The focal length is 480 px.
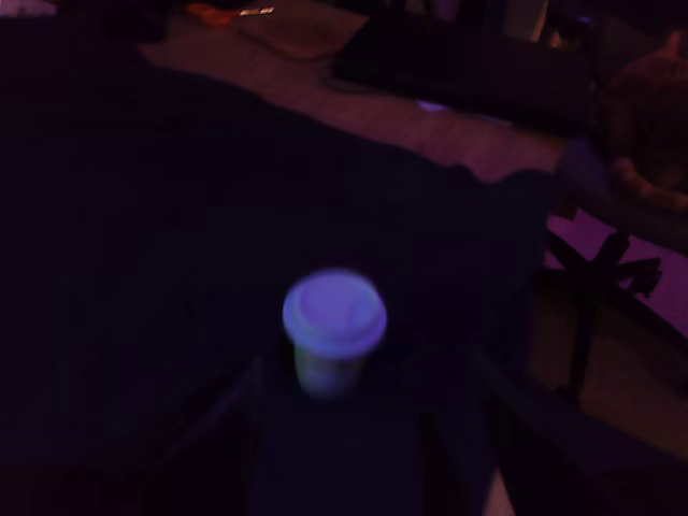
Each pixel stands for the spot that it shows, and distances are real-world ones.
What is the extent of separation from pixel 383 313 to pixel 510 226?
0.415ft

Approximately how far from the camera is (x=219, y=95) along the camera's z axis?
351 mm

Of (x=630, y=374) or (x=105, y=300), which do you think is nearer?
(x=105, y=300)

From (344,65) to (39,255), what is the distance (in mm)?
284

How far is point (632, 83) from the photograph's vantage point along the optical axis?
85.0cm

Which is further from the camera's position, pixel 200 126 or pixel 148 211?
pixel 200 126

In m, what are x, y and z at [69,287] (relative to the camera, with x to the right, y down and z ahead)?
(-0.120, 0.011, 0.211)

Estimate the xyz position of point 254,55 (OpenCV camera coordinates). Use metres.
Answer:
(-0.084, -0.187, 0.439)

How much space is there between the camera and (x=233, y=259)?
234mm

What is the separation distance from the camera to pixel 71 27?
1.295 feet

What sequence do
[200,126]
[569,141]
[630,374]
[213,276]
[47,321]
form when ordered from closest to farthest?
[47,321], [213,276], [200,126], [569,141], [630,374]

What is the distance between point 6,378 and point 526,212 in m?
0.253

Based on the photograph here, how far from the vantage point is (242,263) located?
23.2 cm

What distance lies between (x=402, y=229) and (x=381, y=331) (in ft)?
0.346

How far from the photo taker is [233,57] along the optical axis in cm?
43.0

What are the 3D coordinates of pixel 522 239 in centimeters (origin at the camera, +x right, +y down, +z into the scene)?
(9.2, -1.2, 25.5)

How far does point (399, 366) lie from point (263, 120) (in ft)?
0.692

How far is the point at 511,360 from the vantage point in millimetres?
204

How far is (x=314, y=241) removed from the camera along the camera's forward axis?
0.815 ft

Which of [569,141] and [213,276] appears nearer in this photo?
[213,276]

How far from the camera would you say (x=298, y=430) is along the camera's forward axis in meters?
0.173

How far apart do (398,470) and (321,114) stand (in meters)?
0.275

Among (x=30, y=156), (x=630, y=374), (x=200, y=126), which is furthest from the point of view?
(x=630, y=374)
